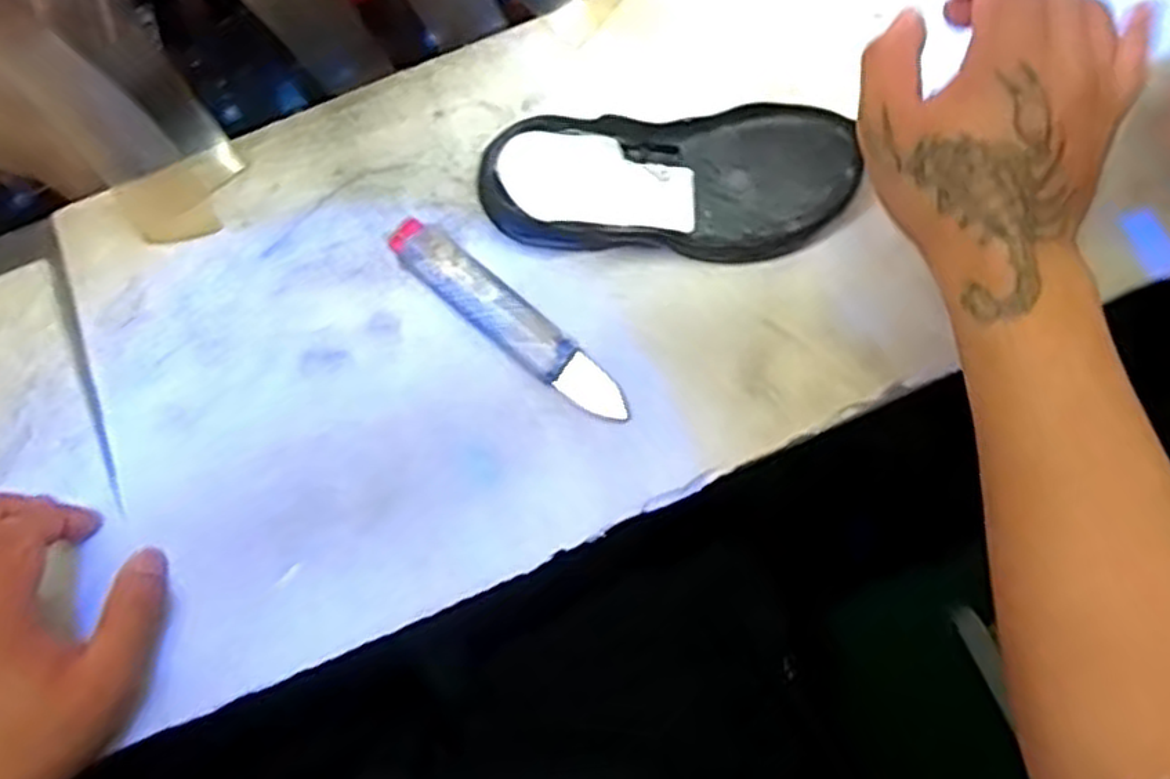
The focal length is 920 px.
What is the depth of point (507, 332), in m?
0.50
